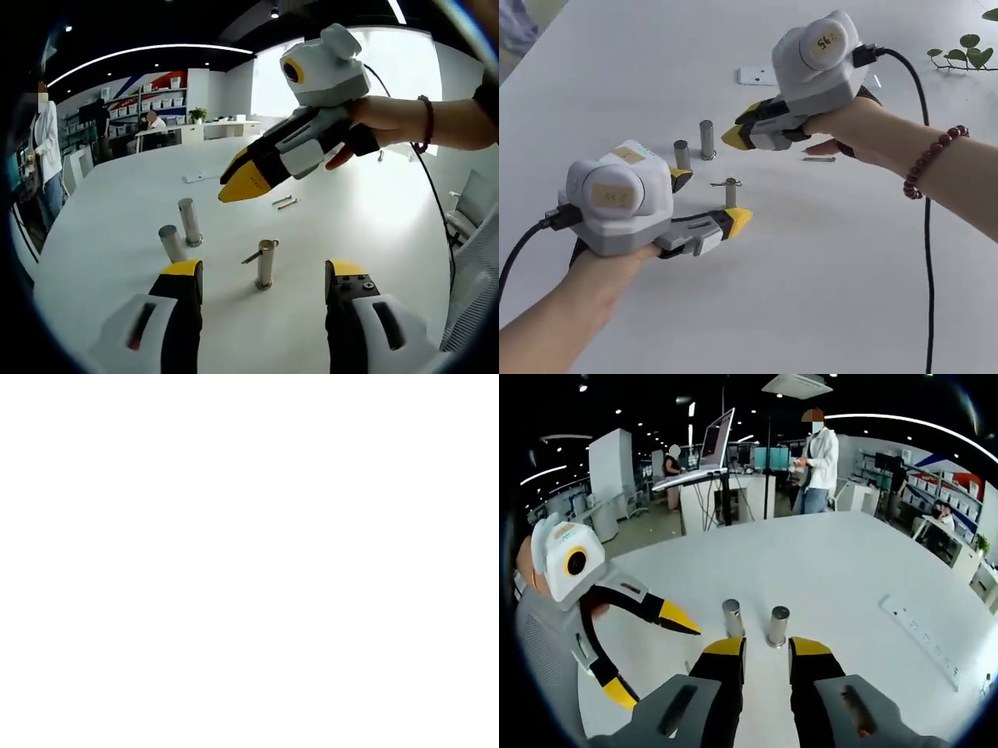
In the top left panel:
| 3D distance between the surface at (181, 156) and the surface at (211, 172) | 25.6 centimetres |
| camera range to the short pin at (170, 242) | 13.4 centimetres |
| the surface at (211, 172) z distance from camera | 45.8 centimetres |
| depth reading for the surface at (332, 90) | 10.6 centimetres |
